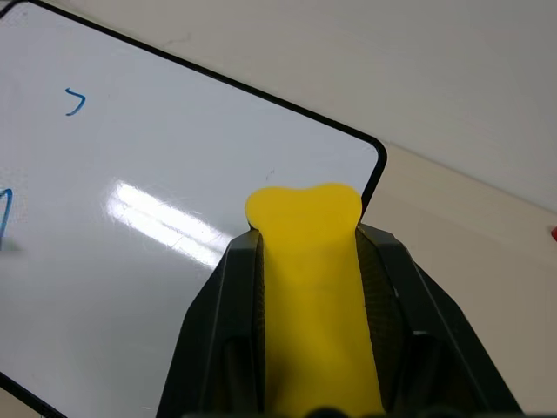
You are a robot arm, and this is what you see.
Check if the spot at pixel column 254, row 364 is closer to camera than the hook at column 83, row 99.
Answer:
Yes.
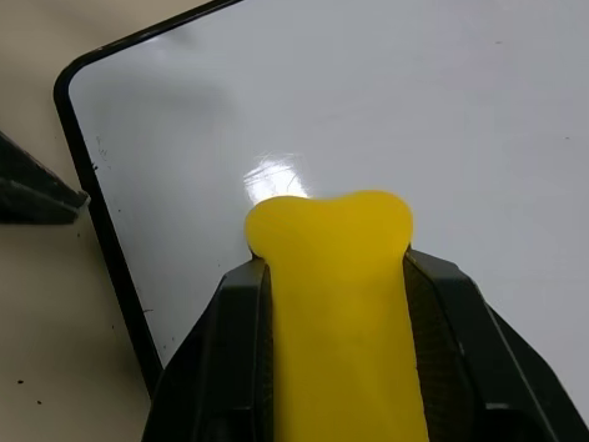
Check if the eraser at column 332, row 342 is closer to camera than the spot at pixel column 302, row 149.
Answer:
Yes.
